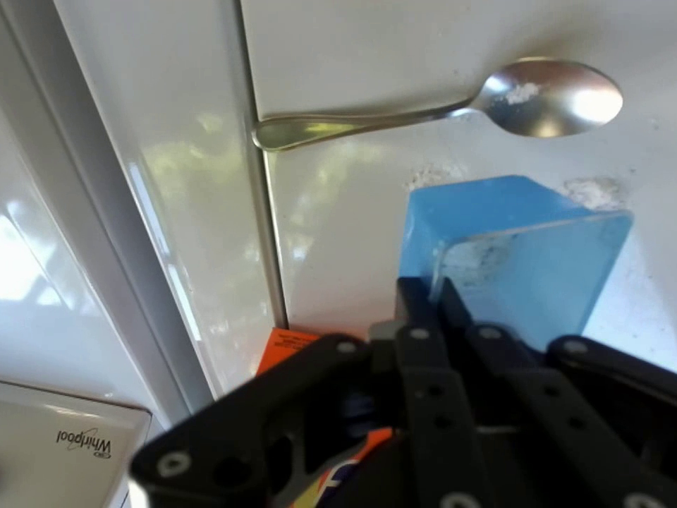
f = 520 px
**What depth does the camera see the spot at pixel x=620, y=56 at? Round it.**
21 centimeters

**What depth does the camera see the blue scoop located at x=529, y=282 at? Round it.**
19 centimeters

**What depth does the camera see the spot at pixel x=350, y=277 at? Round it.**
33 centimeters

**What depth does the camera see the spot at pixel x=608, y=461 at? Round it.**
8 centimeters

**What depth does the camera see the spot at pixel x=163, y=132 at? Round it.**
28 centimeters

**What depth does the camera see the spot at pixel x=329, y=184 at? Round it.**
28 centimeters

